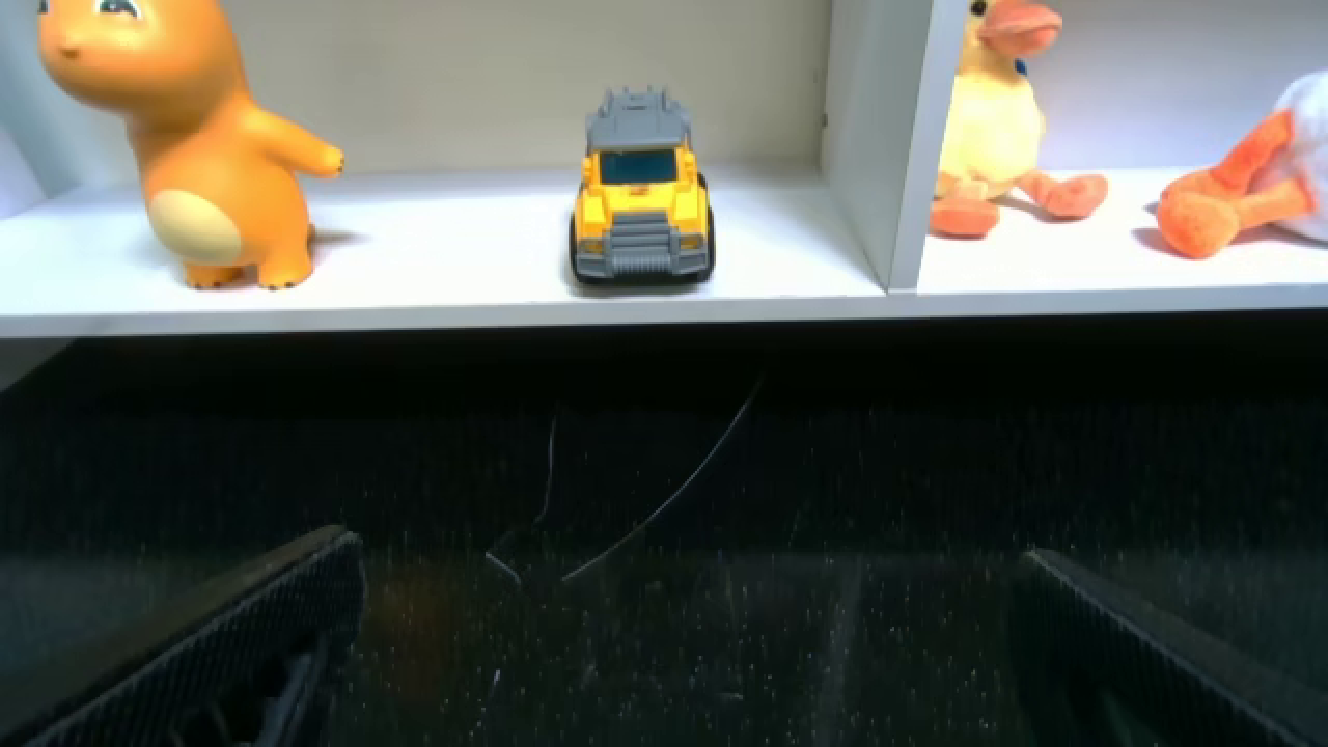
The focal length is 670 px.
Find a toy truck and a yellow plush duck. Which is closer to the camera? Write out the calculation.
Toy truck: at (644, 218), depth ~ 27.3 cm
Yellow plush duck: at (999, 125), depth ~ 32.8 cm
Compare the depths: 27.3 < 32.8
Answer: toy truck
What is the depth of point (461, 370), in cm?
42.7
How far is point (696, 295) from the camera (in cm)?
29.8
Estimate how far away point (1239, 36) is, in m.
0.363
